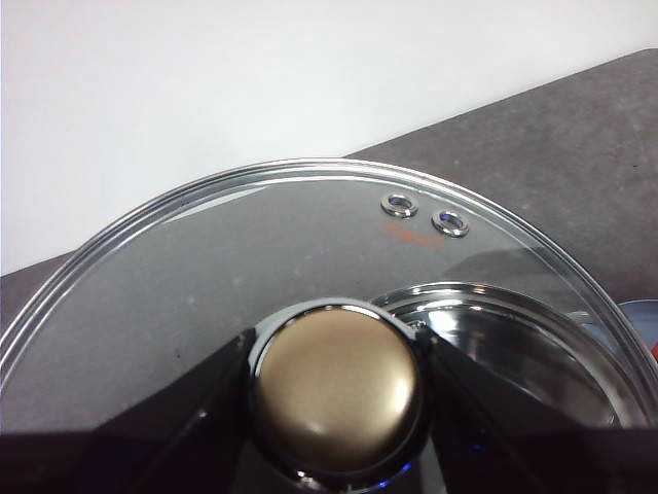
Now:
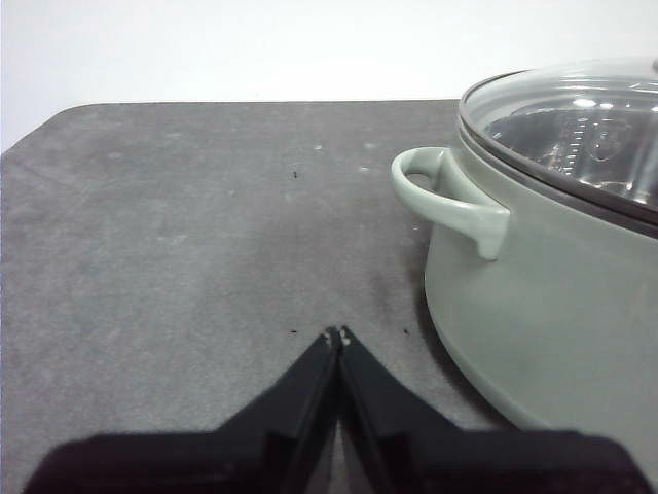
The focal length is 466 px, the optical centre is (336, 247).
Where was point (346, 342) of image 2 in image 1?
on the gripper
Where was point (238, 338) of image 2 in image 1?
out of view
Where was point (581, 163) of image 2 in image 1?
hidden
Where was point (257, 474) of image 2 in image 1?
on the gripper
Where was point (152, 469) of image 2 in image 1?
on the gripper
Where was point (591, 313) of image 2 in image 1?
out of view
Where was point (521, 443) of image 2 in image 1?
on the gripper
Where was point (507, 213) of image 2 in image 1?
out of view
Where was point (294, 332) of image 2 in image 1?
out of view
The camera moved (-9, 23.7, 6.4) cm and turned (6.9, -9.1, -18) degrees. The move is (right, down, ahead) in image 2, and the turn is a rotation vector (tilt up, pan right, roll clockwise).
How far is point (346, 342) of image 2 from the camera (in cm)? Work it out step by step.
In image 1: it moves with the camera, so can't triangulate
Depth by eye ≈ 11.8 cm
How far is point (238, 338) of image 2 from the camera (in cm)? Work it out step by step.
In image 1: out of view, so can't triangulate
Depth by eye ≈ 29.9 cm
